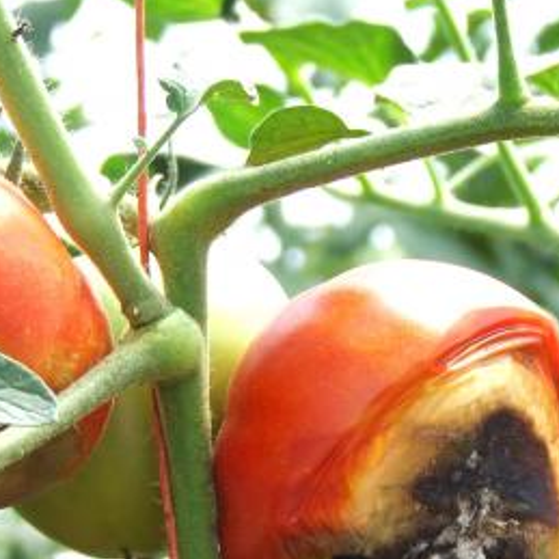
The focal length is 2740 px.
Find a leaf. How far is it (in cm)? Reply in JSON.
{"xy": [335, 48], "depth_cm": 54.0}
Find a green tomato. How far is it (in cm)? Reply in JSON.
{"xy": [128, 434], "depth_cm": 47.0}
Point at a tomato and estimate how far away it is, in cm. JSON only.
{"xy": [398, 491], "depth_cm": 43.8}
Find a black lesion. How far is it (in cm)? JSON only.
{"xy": [450, 553], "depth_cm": 44.1}
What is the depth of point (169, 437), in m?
0.442
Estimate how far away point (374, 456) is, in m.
0.436
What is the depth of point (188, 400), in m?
0.438
